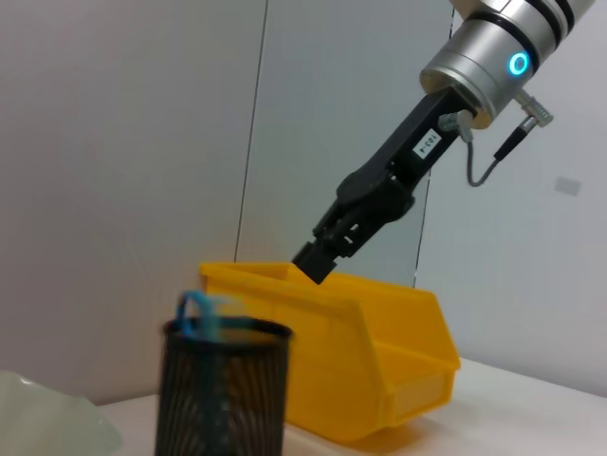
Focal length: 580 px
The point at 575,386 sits 0.747 m from the camera.
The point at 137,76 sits 0.471 m from the camera.
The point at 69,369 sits 0.458 m from the camera.
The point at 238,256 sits 0.585 m from the camera.
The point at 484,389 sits 0.676 m from the camera.
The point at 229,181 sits 0.562 m from the camera.
